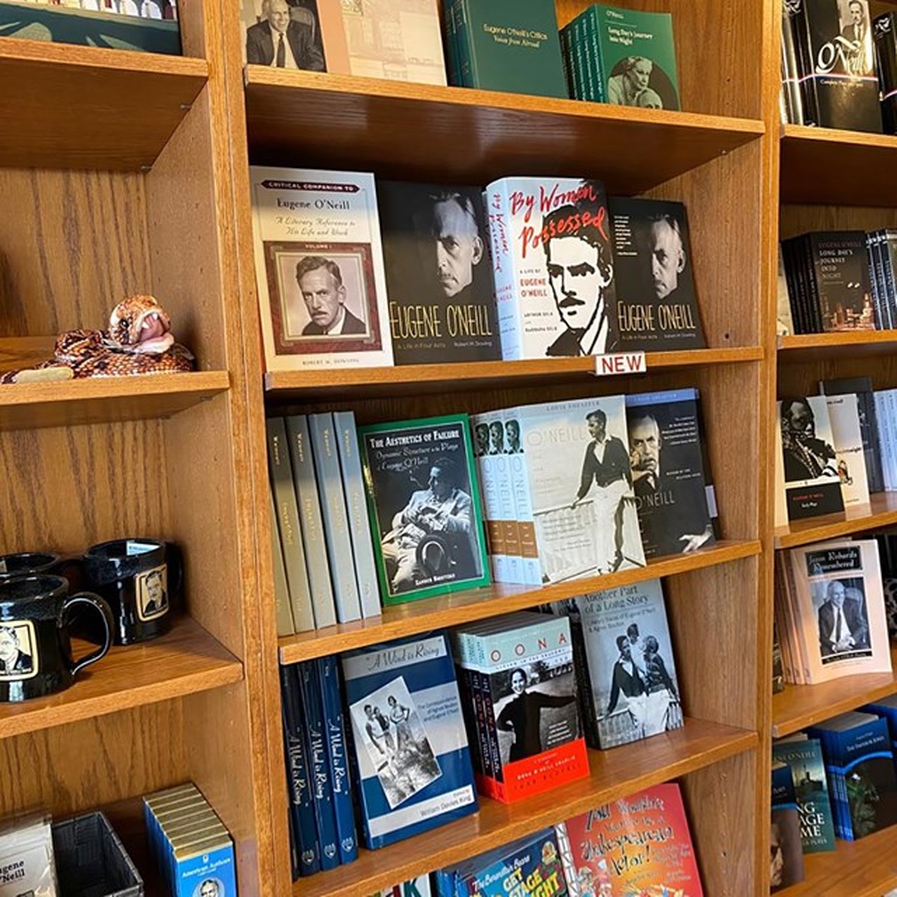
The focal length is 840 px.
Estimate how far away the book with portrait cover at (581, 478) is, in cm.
128.2
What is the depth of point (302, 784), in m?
1.114
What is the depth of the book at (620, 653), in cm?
147.8
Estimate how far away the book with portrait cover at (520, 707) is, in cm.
130.1
